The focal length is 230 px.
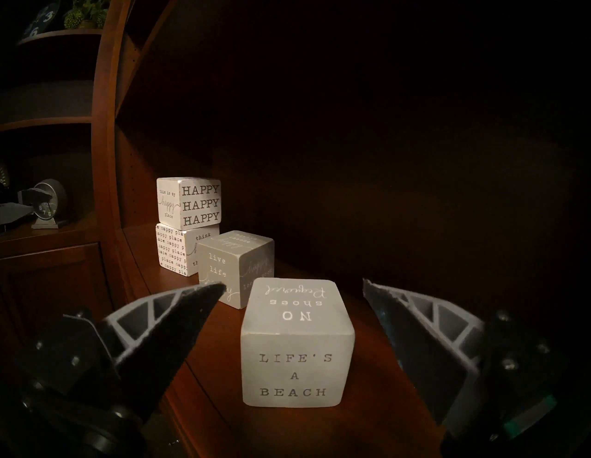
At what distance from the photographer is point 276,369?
0.468ft

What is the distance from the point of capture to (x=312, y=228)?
0.435 meters

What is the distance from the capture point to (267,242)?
0.308 m

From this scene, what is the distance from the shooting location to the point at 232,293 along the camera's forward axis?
27.5cm

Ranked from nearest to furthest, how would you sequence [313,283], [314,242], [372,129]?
1. [313,283]
2. [372,129]
3. [314,242]

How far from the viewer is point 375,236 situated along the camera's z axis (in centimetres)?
33.8

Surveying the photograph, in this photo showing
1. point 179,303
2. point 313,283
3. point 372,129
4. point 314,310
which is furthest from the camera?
point 372,129

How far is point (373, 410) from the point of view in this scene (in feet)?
0.502

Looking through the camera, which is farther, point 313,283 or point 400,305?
point 313,283

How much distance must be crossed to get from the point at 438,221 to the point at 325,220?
186 millimetres

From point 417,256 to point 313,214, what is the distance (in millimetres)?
198

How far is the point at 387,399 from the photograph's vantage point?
163 millimetres

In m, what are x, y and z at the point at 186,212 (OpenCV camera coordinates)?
(-0.160, -0.019, 0.330)

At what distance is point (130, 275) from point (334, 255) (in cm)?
34.3

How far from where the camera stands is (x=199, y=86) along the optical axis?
0.298m

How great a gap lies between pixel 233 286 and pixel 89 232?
569mm

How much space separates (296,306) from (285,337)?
0.031 metres

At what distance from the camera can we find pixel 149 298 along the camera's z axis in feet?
0.245

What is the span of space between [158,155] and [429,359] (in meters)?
0.731

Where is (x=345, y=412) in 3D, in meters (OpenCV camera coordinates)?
(0.041, 0.144, 0.152)

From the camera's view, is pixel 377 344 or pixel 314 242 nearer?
pixel 377 344

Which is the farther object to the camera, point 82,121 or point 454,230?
point 82,121

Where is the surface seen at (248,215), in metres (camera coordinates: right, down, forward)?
(-0.115, -0.025, 0.594)
